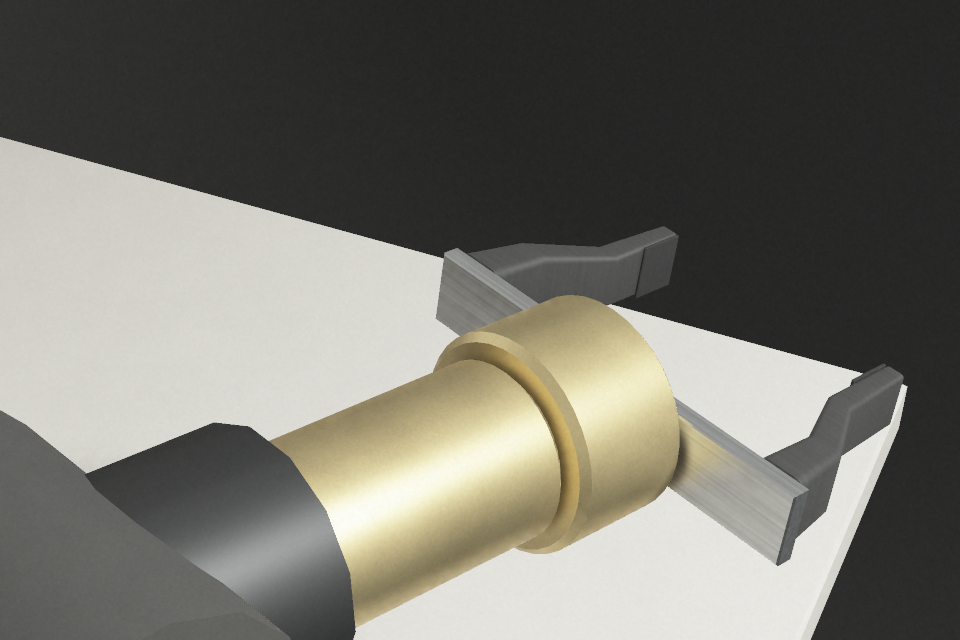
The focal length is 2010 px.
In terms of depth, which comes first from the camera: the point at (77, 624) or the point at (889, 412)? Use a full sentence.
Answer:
Of the point at (889, 412) and the point at (77, 624), the one nearer the lens is the point at (77, 624).
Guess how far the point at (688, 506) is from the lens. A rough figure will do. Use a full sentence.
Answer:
From the lens, the point at (688, 506) is about 86 cm away.
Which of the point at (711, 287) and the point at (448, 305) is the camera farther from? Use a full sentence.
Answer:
Of the point at (711, 287) and the point at (448, 305), the one sitting further away is the point at (711, 287).
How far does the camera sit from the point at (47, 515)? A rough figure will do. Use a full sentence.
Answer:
The distance from the camera to the point at (47, 515) comes out to 41 cm.
